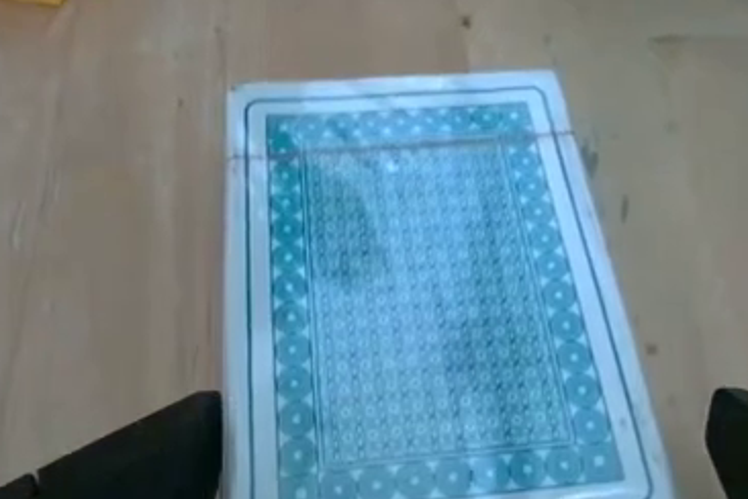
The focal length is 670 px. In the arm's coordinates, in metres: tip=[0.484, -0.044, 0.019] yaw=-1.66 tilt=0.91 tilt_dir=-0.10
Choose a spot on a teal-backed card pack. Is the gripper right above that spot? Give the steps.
Teal-backed card pack: pixel (430, 299)
Going straight down, the gripper lands at: (466, 417)
Error right in the picture ≈ -0.006 m
Error up in the picture ≈ 0.016 m
Picture right, in the arm's axes = (cos(yaw), sin(yaw)) = (cos(-1.66), sin(-1.66)) = (-0.089, -0.996)
Picture up, in the arm's axes = (-sin(yaw), cos(yaw)) = (0.996, -0.089)
Move = error right · picture right + error up · picture up = -0.006 · (-0.089, -0.996) + 0.016 · (0.996, -0.089) = (0.016, 0.005) m
New position = tip + move = (0.484, -0.044) + (0.016, 0.005) = (0.500, -0.039) m
Length of the move = √(0.016² + 0.005²) = 0.017 m
Lined up (within 0.02 m)? 0.017 < 0.02, so yes
